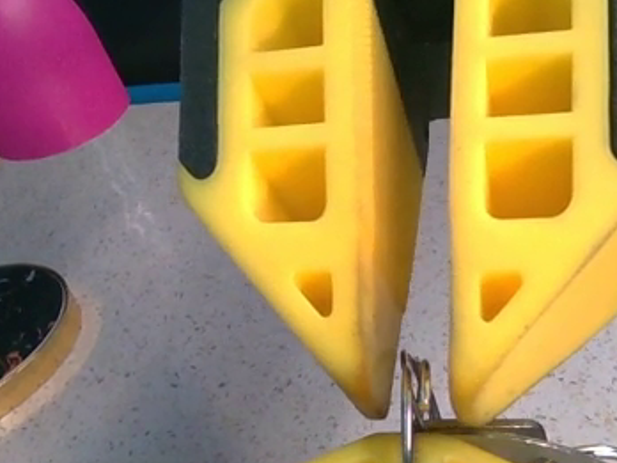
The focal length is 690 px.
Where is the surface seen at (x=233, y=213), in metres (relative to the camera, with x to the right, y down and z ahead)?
(-0.010, -0.002, 0.094)

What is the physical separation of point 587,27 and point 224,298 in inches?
16.64

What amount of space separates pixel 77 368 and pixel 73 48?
0.20 m

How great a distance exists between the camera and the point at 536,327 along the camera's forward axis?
0.259ft

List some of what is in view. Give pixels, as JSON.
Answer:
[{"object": "thin silver keyring", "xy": [408, 410]}]

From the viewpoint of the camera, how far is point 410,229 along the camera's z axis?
0.12m

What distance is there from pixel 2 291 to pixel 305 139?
0.48 metres

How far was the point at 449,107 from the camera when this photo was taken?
0.490 ft

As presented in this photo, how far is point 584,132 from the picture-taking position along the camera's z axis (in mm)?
79

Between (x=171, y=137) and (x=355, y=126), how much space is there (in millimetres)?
650

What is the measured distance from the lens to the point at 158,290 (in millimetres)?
514

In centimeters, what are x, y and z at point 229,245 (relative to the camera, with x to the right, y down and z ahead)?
(-1.0, 0.2, 9.4)

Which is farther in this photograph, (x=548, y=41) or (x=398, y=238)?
(x=398, y=238)

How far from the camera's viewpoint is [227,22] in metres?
0.10

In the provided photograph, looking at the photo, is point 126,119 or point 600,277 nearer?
point 600,277

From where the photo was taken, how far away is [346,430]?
14.61 inches

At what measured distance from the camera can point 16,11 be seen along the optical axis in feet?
1.21

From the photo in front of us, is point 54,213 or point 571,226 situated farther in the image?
point 54,213
